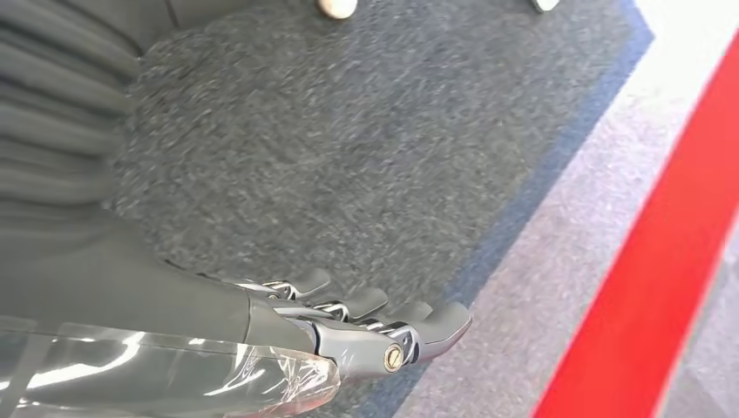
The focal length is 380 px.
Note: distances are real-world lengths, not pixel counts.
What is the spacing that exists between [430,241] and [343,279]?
0.276 metres

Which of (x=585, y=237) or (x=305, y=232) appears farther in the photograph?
(x=585, y=237)

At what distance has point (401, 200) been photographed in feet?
3.429

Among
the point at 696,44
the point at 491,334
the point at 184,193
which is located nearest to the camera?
the point at 184,193

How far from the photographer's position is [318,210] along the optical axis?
0.957 m

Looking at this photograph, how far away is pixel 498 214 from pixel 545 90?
0.469 metres

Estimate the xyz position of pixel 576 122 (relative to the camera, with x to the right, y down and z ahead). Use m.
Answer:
(0.730, -0.322, 1.307)

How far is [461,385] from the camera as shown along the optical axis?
1091mm

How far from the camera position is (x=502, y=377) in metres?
1.144

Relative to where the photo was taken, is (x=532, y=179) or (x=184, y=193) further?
(x=532, y=179)

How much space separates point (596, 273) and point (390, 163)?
866mm

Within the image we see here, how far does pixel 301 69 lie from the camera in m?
0.952

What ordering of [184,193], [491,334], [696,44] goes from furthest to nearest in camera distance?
[696,44] → [491,334] → [184,193]

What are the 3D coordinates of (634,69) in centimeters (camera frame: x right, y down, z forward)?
(102.9, -56.0, 143.4)

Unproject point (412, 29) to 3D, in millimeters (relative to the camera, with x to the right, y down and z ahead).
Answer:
(128, -532, 1074)

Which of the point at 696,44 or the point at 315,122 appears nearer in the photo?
the point at 315,122

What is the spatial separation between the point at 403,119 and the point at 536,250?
24.19 inches

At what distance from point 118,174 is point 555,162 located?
126.2cm

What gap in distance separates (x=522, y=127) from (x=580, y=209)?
0.369 m

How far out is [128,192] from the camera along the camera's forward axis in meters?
0.798

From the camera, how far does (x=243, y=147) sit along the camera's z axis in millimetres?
894

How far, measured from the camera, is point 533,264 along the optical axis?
47.76 inches

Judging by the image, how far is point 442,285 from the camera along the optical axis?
42.72 inches
